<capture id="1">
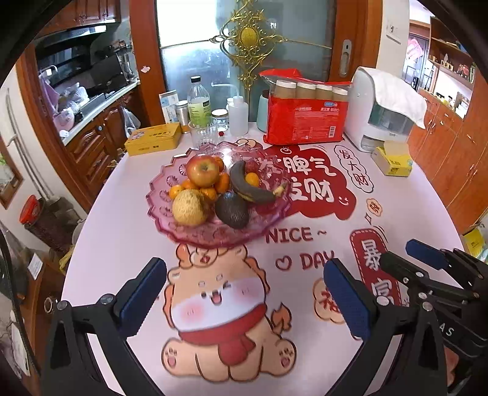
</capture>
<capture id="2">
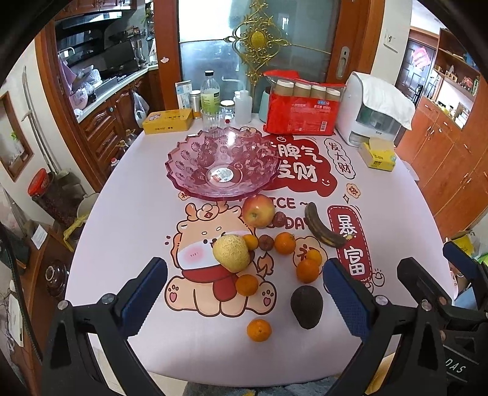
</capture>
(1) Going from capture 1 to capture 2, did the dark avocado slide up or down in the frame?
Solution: down
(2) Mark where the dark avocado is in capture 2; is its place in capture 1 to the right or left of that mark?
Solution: left
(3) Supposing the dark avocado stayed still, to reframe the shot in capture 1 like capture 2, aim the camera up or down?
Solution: up
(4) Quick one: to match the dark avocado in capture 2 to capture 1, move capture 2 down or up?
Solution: up
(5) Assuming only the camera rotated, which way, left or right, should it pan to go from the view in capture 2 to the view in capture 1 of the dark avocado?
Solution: right
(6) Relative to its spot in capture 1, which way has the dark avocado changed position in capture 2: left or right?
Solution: right
